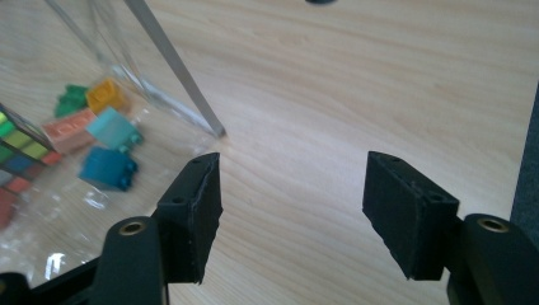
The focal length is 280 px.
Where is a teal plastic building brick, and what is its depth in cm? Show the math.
Pixel: (111, 128)
Edges: (105, 143), (126, 120)
Size in pixels = √((126 − 105)² + (143 − 120)²) = 31 px
Real size ≈ 3.0 cm
Depth = focal length × real size ÷ size in pixels = 280 × 3.0 ÷ 31 = 27.1 cm
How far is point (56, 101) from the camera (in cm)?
34.1
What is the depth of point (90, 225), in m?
0.250
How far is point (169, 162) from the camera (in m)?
0.271
